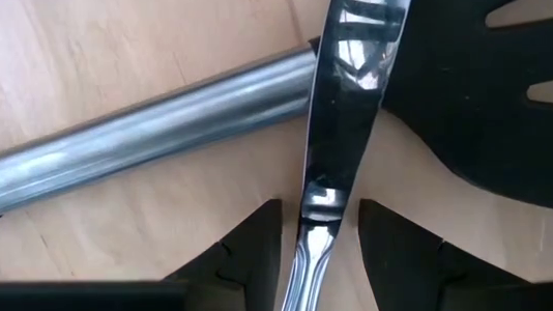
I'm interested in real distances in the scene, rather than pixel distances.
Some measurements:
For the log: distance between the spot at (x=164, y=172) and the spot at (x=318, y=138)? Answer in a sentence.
My estimate is 5.3 centimeters.
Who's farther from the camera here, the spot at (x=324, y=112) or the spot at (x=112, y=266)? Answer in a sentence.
The spot at (x=112, y=266) is the more distant one.
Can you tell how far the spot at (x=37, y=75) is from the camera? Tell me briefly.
10.5 centimeters.
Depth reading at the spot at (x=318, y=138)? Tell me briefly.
Looks like 8.9 centimeters.
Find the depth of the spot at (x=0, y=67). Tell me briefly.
Close to 10.5 centimeters.
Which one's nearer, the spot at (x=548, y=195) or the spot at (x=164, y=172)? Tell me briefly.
Going with the spot at (x=548, y=195).
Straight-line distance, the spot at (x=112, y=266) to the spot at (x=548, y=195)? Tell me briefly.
Somewhere around 13.9 centimeters.
